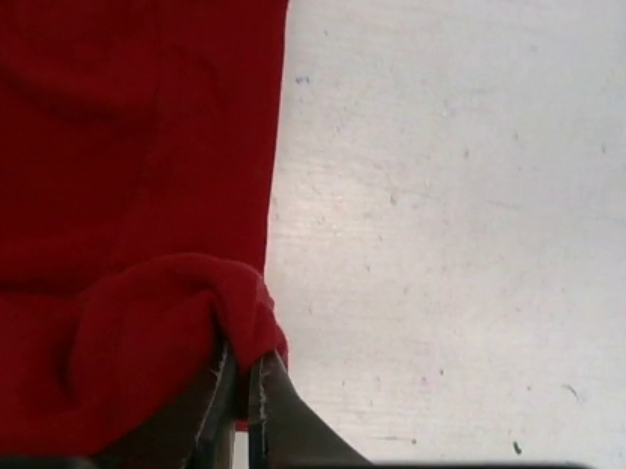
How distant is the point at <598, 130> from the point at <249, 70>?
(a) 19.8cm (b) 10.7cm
(a) 19.8cm

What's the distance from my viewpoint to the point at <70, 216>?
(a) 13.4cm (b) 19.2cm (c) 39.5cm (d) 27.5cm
(d) 27.5cm

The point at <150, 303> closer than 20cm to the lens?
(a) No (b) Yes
(b) Yes

